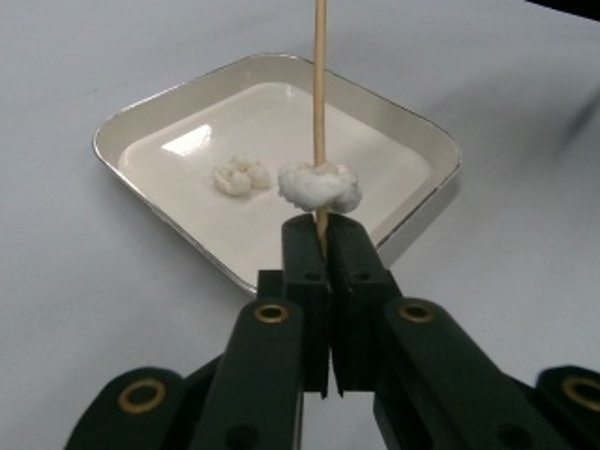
The white square tray @ [375, 156] and point [293, 212]: which is further from the camera?
A. the white square tray @ [375, 156]
B. point [293, 212]
Answer: A.
Point [149, 90] is how far from the camera?
A. 26.0 cm
B. 56.8 cm
Answer: A.
How much distance separates the camera from point [4, 396]?
A. 5.7 cm
B. 13.0 cm
C. 8.6 cm
D. 19.6 cm
Answer: B.
When you look at this photo, can you tell me which of the two, point [261, 83] or point [244, 209], is positioned farther away from the camera that took it?
A. point [244, 209]
B. point [261, 83]
Answer: B.
Q: distance between point [4, 396] and point [293, 212]?
A. 6.1 cm
B. 13.3 cm
C. 1.3 cm
D. 2.8 cm
Answer: B.
